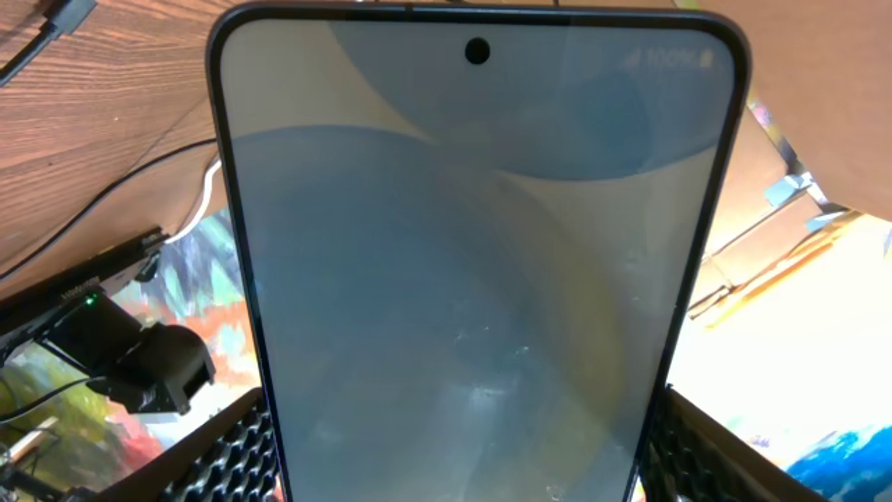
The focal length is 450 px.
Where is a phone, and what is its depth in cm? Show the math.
Pixel: (475, 151)
Edge pixels: (239, 252), (701, 252)
Size in pixels = 701 - 239 = 462 px
Actual size: about 7.3 cm
Depth = focal length * actual size / size in pixels = 450 * 7.3 / 462 = 7.1 cm
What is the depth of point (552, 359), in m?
0.08
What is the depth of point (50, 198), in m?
0.33
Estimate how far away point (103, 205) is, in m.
0.40
